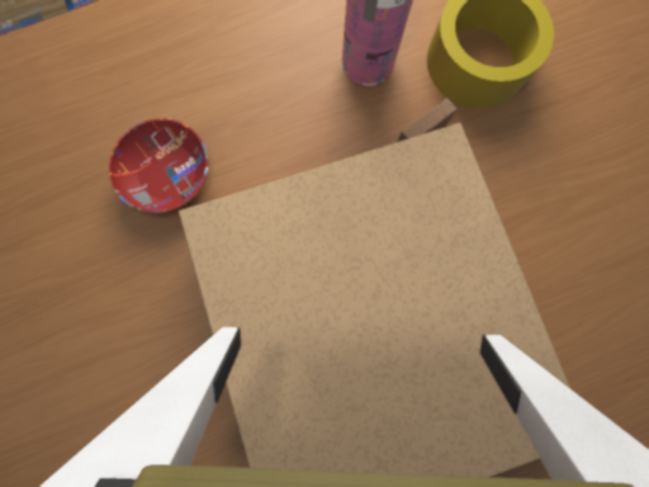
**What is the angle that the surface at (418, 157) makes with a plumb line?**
90 deg

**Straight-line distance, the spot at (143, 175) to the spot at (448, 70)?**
11.9 inches

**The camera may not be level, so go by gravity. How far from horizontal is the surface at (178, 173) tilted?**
0 deg

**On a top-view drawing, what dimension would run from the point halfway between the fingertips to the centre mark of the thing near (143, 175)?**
8.5 inches

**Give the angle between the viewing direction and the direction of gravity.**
10 deg

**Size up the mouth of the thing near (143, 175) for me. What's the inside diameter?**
3.4 inches

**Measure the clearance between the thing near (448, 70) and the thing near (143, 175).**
9.1 inches

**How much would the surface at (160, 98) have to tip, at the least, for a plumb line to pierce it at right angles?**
0 deg

